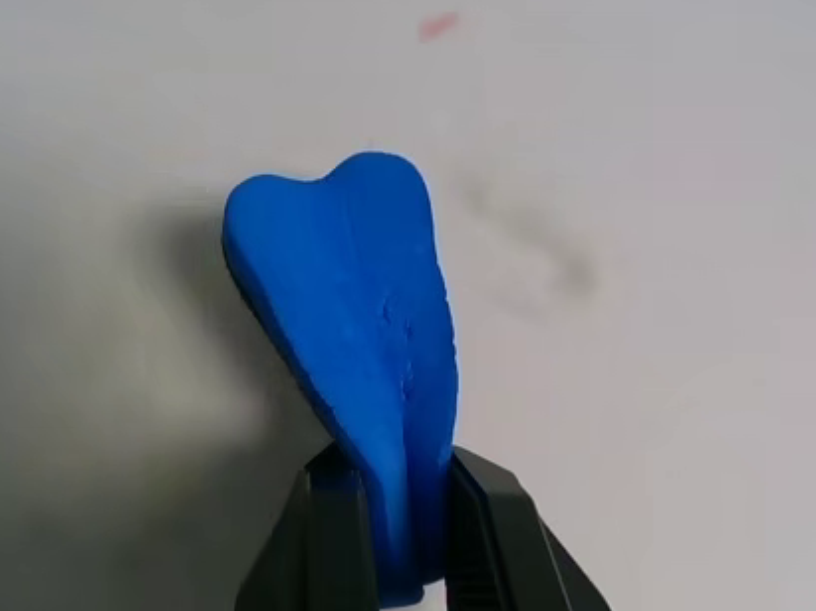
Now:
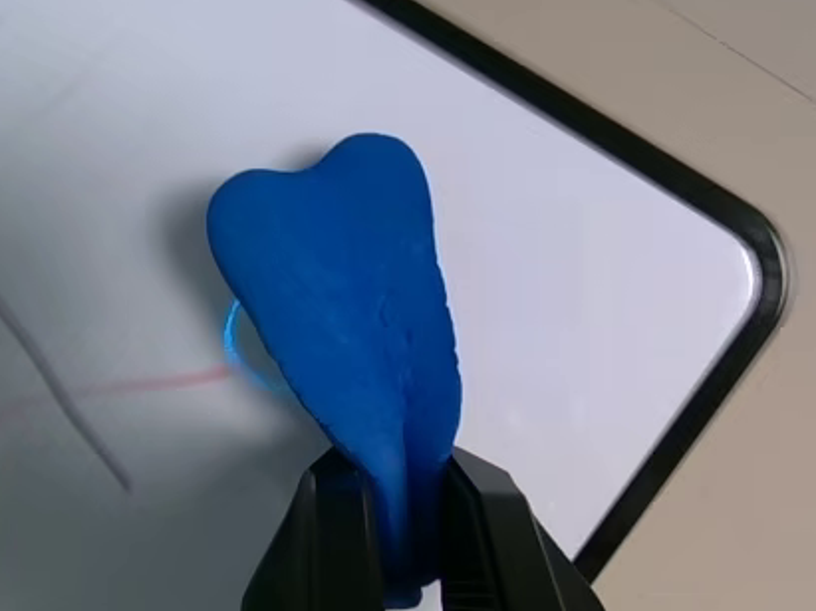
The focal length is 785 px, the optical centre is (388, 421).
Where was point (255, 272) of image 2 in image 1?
moved
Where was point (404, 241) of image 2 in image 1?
moved
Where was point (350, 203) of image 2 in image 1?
moved
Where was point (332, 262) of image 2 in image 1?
moved
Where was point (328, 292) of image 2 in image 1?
moved
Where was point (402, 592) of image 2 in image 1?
on the gripper
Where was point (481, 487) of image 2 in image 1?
on the gripper
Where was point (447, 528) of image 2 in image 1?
on the gripper
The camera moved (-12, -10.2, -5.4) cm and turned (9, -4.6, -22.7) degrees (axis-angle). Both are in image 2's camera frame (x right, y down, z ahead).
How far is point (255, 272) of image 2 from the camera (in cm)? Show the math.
Match in image 1: it moved, so can't triangulate
Depth by eye ≈ 11.9 cm
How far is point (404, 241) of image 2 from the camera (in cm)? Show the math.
Match in image 1: it moved, so can't triangulate
Depth by eye ≈ 12.7 cm
